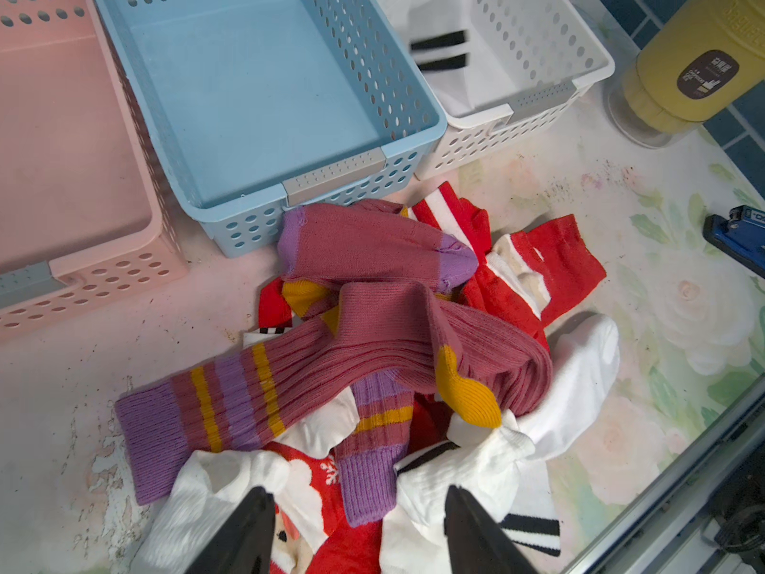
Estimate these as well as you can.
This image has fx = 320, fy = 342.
- Scanning sideways across the image, starting from which edge, left or right, would the white sock at pixel (586, 351) turn up later?
- Left
- Suppose a robot drags the white sock at pixel (586, 351) a little to the right. Relative to the image, is that away from the centre or toward the centre?
- Away from the centre
